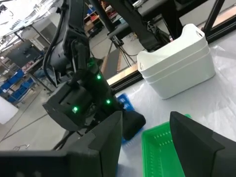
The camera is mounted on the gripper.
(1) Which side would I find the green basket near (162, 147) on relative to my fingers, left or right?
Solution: For the green basket near (162, 147), it's right.
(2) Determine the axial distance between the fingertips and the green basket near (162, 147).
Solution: It's 211 millimetres.
